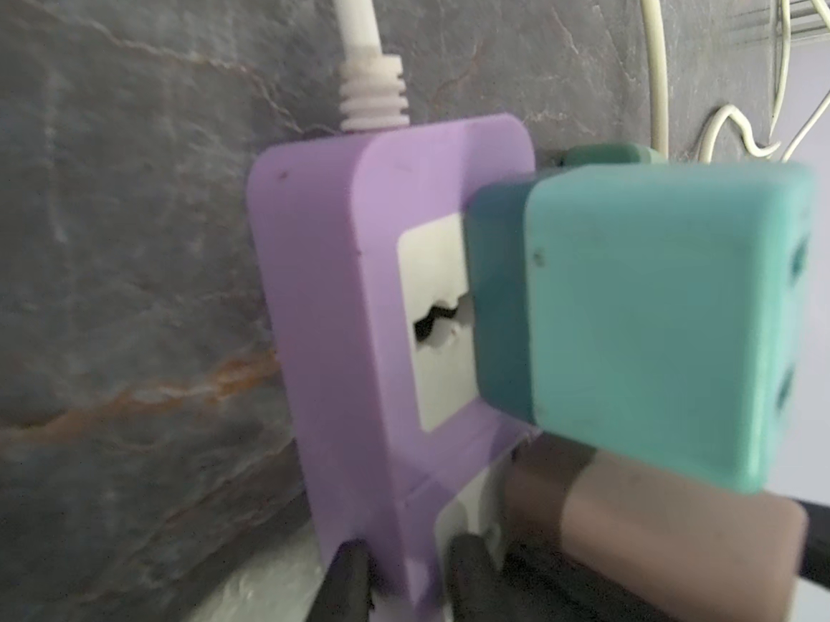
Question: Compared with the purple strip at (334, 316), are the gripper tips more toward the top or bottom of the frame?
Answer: Bottom

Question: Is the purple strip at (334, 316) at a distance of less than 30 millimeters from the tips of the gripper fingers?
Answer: No

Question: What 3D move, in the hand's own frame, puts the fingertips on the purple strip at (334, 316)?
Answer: 9 millimeters left, 50 millimeters up, 7 millimeters forward

